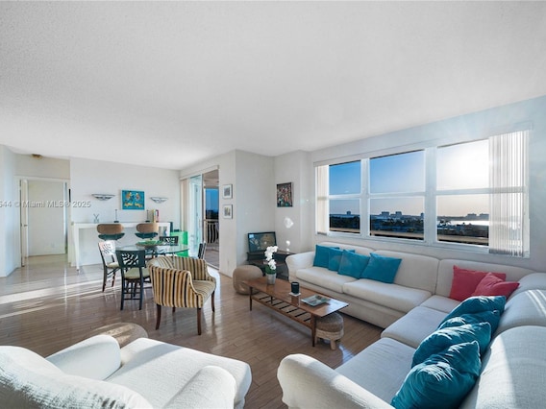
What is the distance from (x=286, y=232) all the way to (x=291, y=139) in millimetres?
2080

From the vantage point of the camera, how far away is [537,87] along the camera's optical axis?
2284 millimetres

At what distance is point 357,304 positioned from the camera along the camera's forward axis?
9.73ft

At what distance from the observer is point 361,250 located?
12.3 ft

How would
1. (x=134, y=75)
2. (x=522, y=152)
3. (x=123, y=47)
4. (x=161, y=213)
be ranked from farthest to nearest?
1. (x=161, y=213)
2. (x=522, y=152)
3. (x=134, y=75)
4. (x=123, y=47)

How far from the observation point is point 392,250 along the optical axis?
3578 millimetres

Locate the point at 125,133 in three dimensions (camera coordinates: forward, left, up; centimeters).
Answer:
(380, 248, 119)

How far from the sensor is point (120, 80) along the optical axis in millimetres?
2195

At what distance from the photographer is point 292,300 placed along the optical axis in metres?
2.71

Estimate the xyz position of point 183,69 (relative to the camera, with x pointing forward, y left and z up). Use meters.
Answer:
(2.02, 0.80, 1.21)

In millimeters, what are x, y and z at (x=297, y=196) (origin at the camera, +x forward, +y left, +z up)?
(4847, -535, 180)

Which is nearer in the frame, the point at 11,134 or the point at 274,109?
the point at 274,109

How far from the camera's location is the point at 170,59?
188cm

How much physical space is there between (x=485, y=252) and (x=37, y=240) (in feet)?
35.8

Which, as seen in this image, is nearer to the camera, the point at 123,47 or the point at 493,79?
the point at 123,47

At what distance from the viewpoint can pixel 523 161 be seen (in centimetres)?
254

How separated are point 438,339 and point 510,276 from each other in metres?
2.12

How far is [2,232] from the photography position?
4667 millimetres

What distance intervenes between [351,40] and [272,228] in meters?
4.17

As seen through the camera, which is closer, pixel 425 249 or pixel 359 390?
pixel 359 390

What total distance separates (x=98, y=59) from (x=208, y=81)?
882 mm

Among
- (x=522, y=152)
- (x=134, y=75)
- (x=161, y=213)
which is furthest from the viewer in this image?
(x=161, y=213)

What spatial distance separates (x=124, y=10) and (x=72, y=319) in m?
3.65
